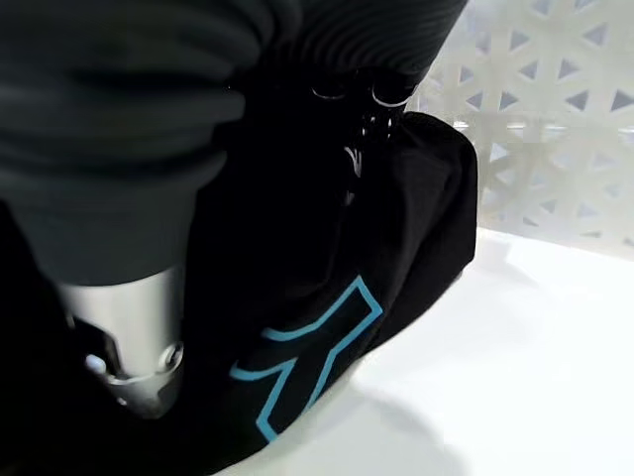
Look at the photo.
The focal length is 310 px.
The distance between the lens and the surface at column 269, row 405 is 9.0 centimetres.
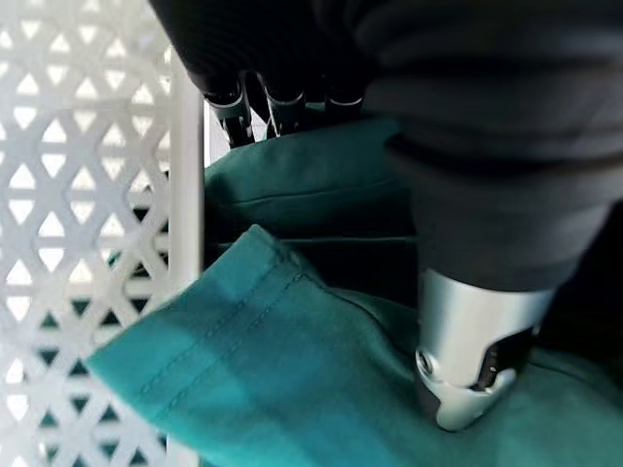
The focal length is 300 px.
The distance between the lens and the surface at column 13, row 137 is 10.9 centimetres.
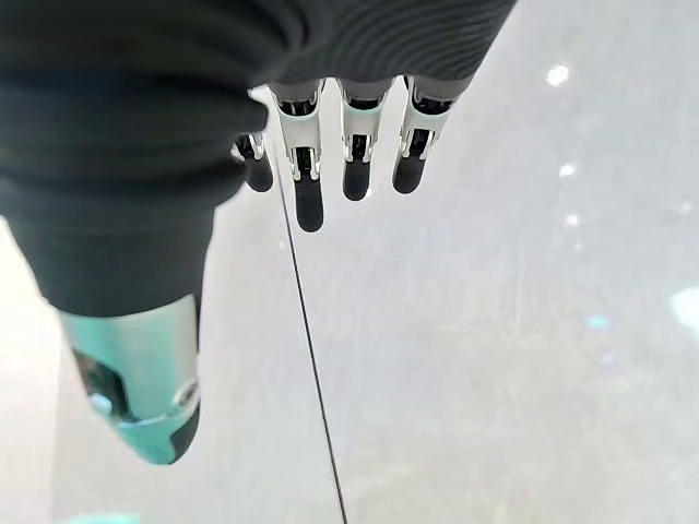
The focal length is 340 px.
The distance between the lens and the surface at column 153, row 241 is 5.6 centimetres.
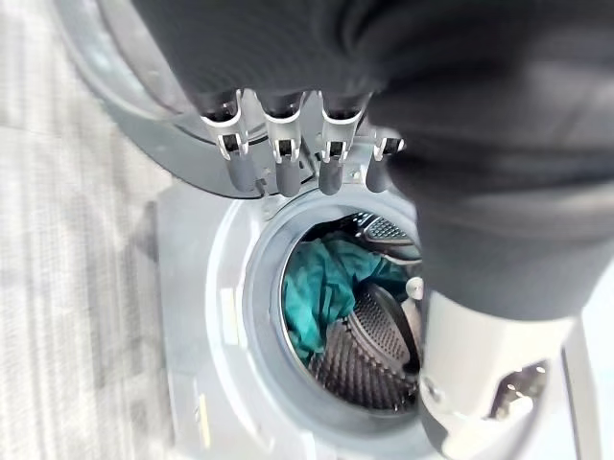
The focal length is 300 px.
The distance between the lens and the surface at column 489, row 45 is 4.1 centimetres.
